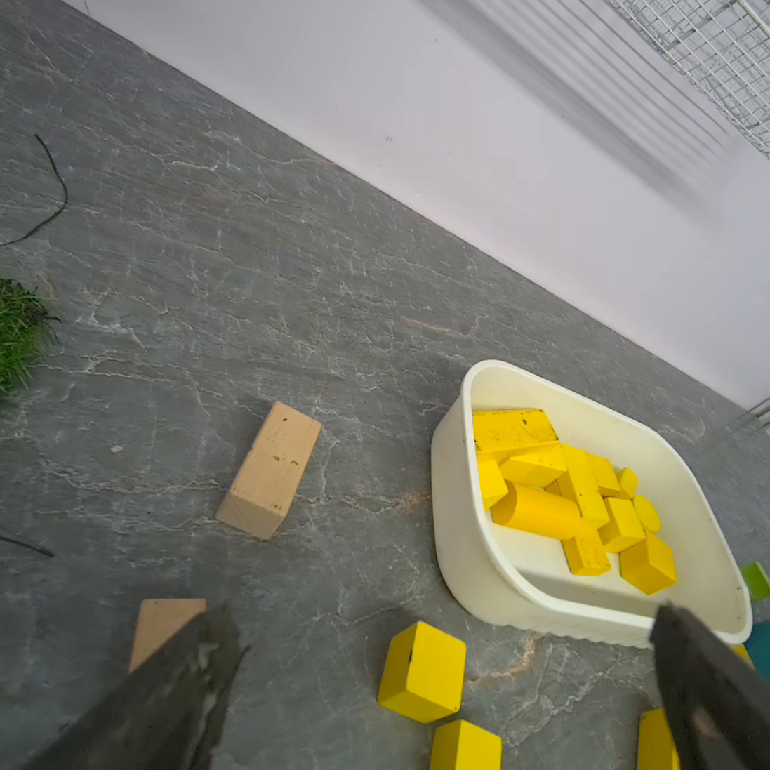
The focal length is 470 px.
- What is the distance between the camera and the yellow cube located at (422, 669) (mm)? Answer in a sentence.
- The yellow cube located at (422, 669) sits 223mm from the camera.
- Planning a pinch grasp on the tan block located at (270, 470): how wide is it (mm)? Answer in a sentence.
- From the image, the width of the tan block located at (270, 470) is estimated at 30mm.
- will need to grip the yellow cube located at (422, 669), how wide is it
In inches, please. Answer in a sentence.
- Measured across, the yellow cube located at (422, 669) comes to 1.5in.
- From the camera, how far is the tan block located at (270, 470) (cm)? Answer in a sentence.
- The z-distance from the camera to the tan block located at (270, 470) is 24.1cm.
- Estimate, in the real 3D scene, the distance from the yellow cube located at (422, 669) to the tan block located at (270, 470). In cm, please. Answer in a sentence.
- The distance from the yellow cube located at (422, 669) to the tan block located at (270, 470) is 11.6cm.
